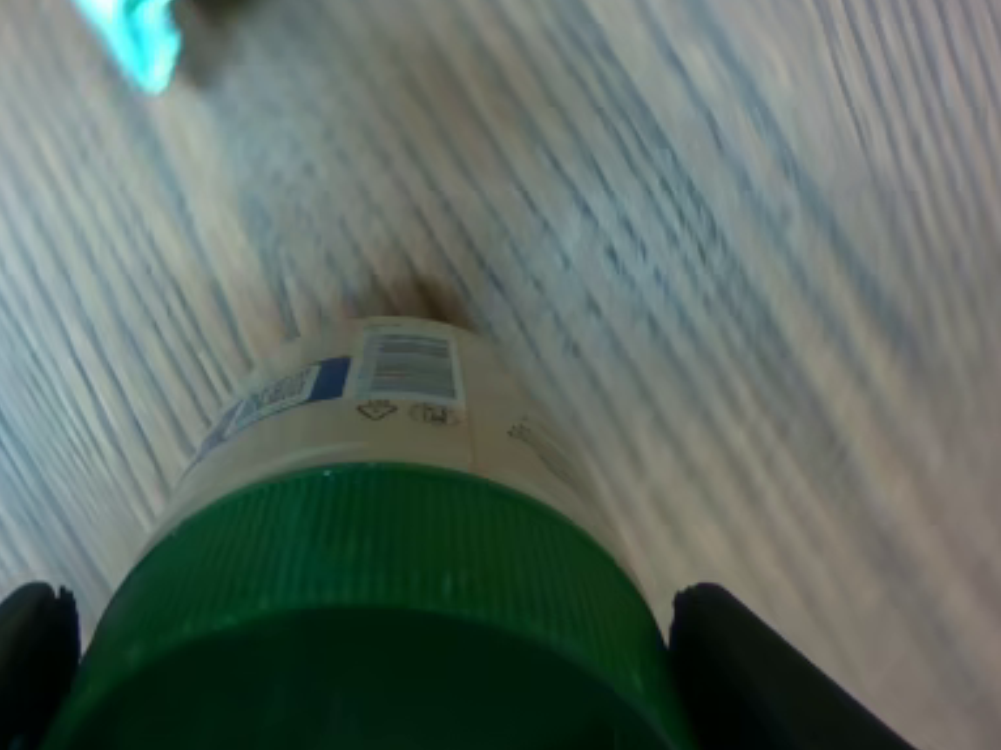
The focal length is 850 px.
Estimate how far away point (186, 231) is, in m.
0.182
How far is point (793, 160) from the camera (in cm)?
17.8
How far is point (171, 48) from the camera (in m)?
0.142
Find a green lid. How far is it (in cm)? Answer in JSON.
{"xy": [380, 636], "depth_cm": 7.2}
